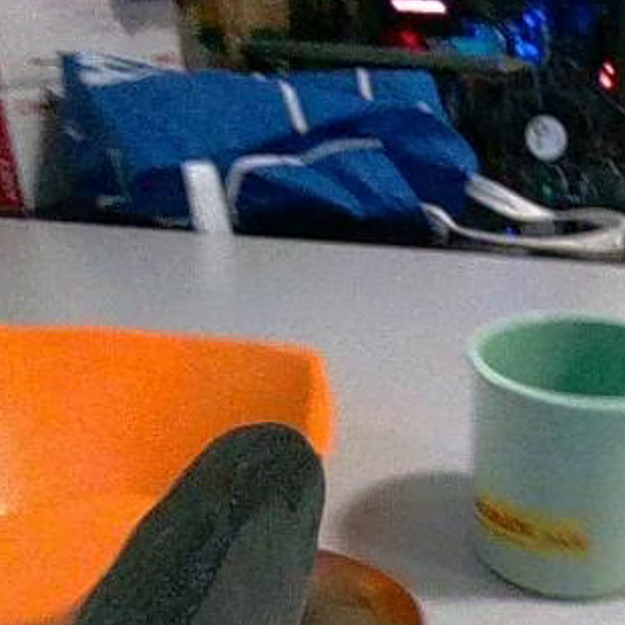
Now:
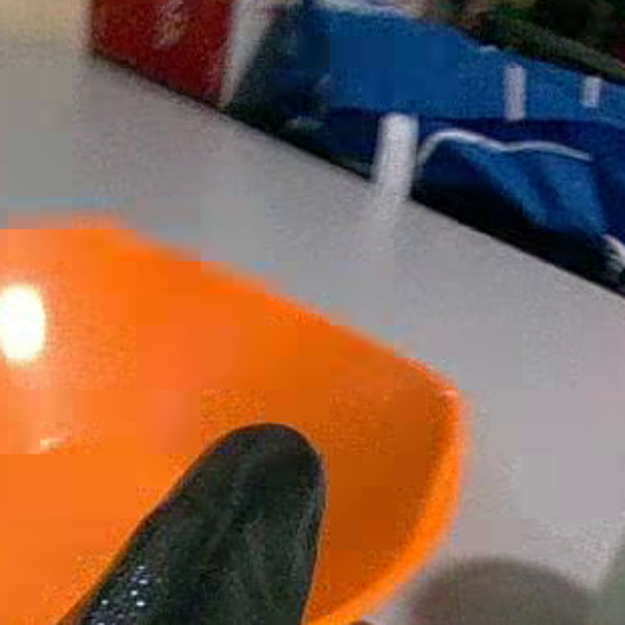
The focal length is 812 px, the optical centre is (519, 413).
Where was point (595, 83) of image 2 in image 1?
[363, 75]
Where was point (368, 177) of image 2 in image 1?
[191, 228]
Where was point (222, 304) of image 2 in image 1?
[92, 356]
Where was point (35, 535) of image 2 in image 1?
[6, 582]
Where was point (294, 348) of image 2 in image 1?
[167, 369]
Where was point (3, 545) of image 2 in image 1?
out of view
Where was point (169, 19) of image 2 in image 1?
out of view
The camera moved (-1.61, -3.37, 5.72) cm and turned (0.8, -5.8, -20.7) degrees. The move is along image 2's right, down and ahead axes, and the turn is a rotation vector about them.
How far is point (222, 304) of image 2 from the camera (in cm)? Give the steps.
In image 1: (92, 356)
Lens distortion: small
With the camera's turn undone = (92, 356) rotated by (-0.8, 5.8, 20.7) degrees = (234, 243)
Shift in y = 243 - 304 = -61 px
Pixels from centre = 243 - 413 = -170 px
Depth = (focal length * move down - pixels from centre * move ahead) / shift = (812 * (-3.37) - (-170) * 5.72) / (-61) = (-2736.44 - (-972.4)) / (-61) = -1764.04 / (-61) = 28.9 cm
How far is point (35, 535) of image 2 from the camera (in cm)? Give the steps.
In image 1: (6, 582)
Lens distortion: small
With the camera's turn undone = (6, 582) rotated by (-0.8, 5.8, 20.7) degrees = (86, 416)
Shift in y = 416 - 535 = -119 px
Pixels from centre = 416 - 413 = 3 px
Depth = (focal length * move down - pixels from centre * move ahead) / shift = (812 * (-3.37) - 3 * 5.72) / (-119) = (-2736.44 - 17.16) / (-119) = -2753.6 / (-119) = 23.1 cm
